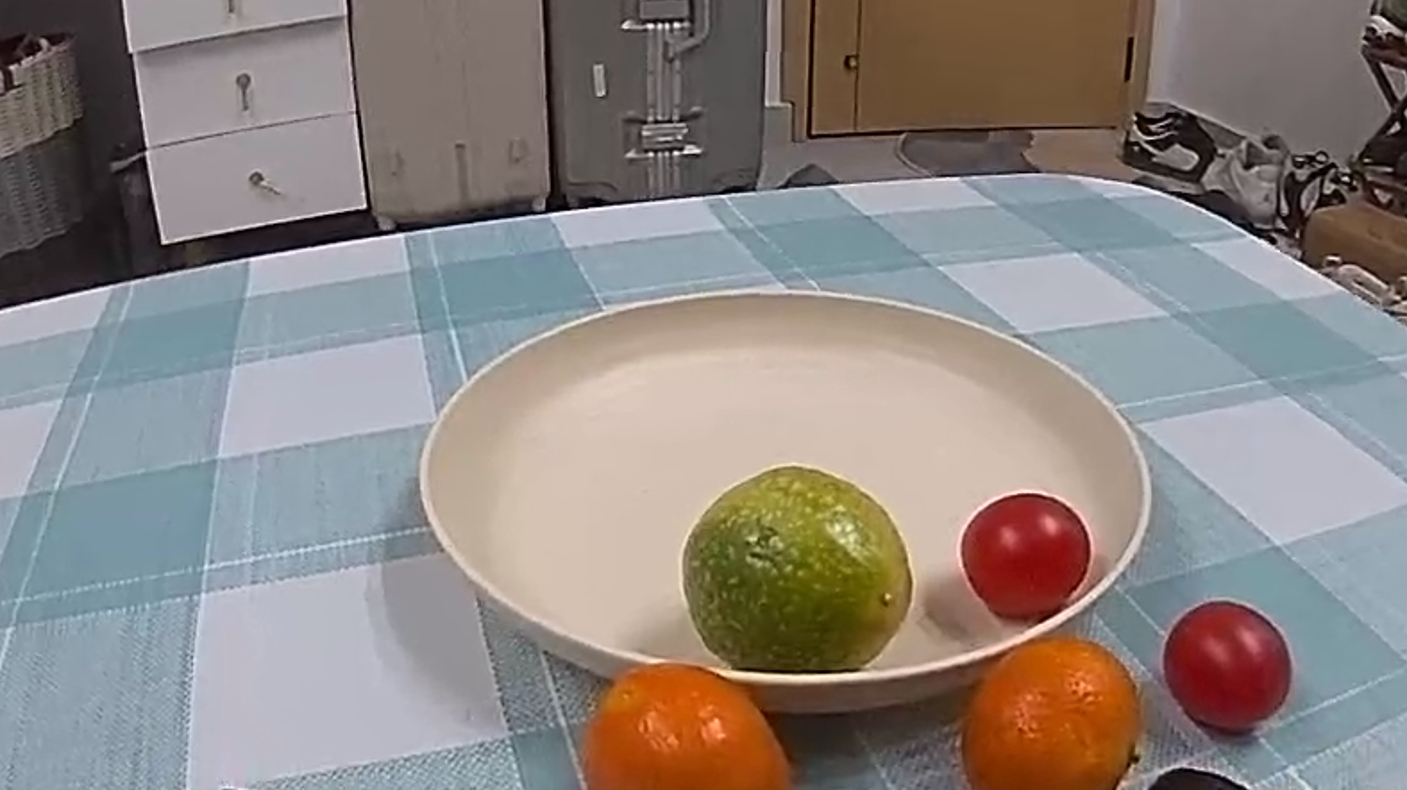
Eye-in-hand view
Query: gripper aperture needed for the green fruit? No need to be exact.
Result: 5 centimetres
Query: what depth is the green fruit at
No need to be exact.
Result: 22 centimetres
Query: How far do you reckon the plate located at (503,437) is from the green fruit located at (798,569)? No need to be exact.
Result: 14 centimetres
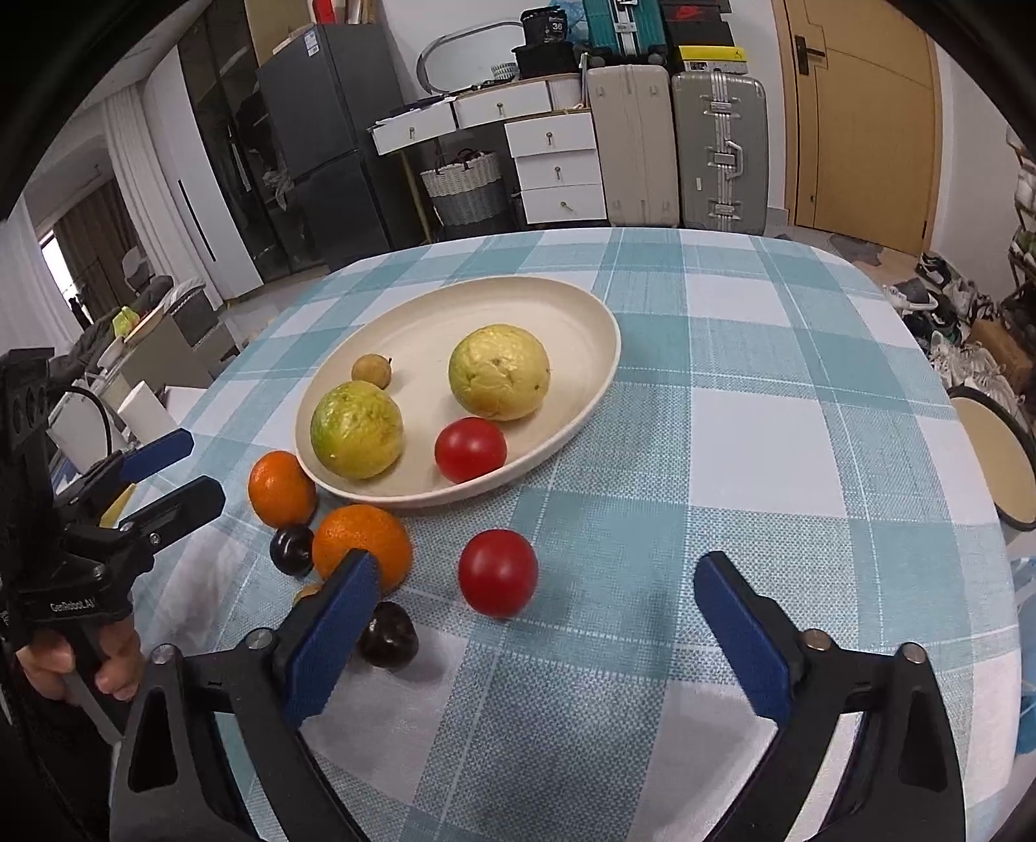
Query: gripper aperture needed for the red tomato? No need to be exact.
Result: 3 centimetres
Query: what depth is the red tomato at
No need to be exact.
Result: 16 centimetres
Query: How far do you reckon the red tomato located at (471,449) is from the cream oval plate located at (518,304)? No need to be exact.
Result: 15 centimetres
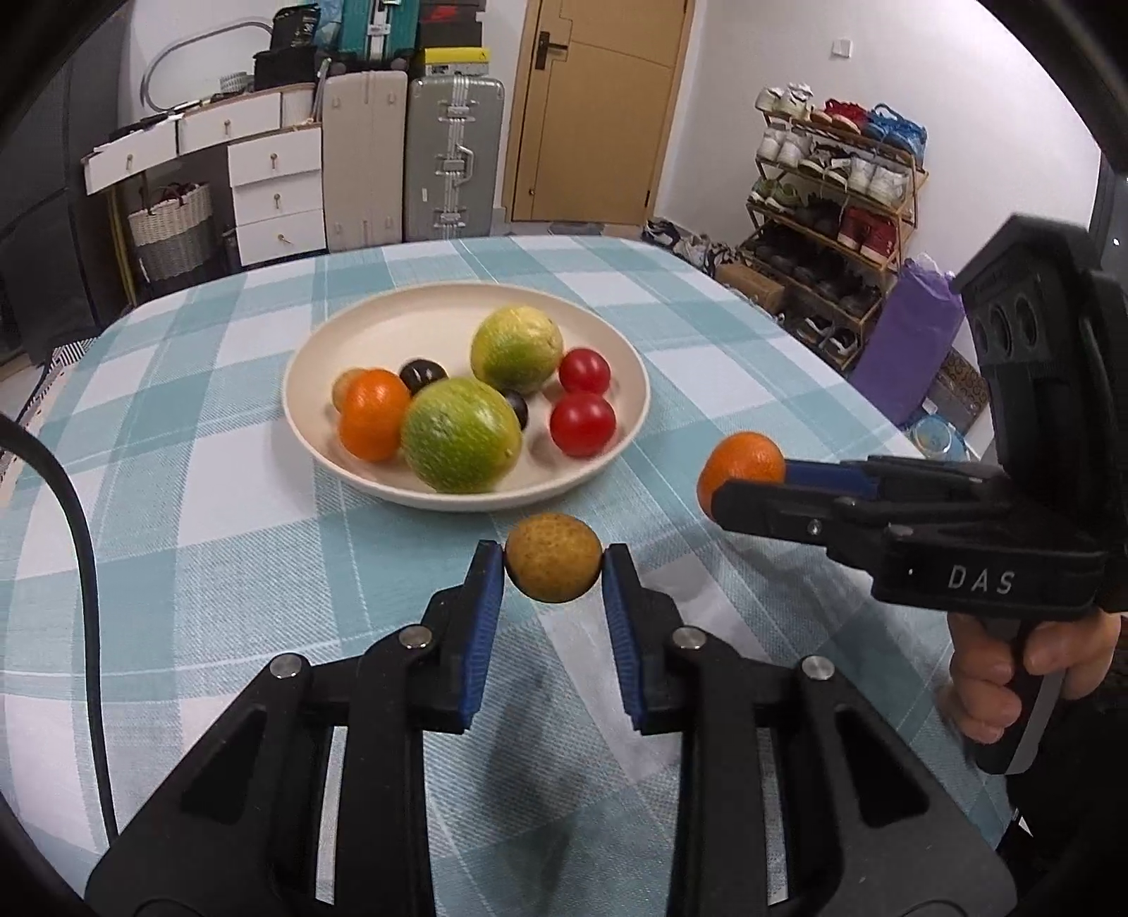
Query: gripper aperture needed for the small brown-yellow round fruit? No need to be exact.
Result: 3 centimetres
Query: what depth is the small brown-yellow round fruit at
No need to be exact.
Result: 11 centimetres
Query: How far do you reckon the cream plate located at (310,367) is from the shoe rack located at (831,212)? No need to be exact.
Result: 176 centimetres
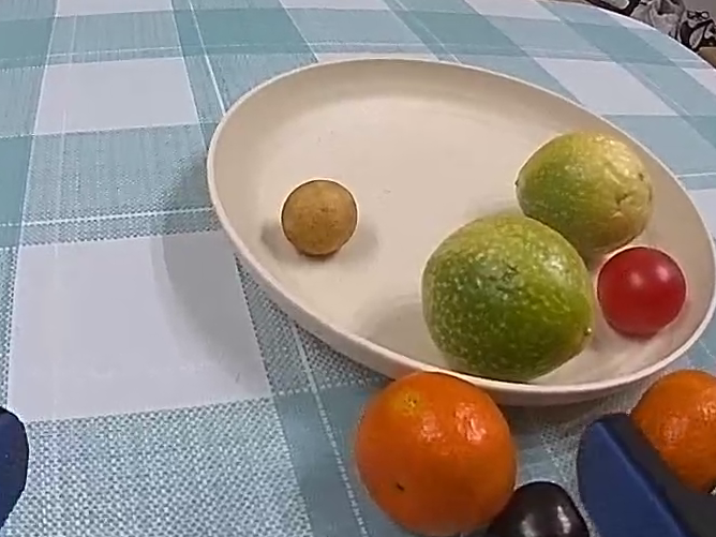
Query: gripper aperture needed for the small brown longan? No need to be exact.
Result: 3 centimetres
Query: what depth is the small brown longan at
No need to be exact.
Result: 22 centimetres
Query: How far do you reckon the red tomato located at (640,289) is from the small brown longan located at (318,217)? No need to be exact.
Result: 11 centimetres
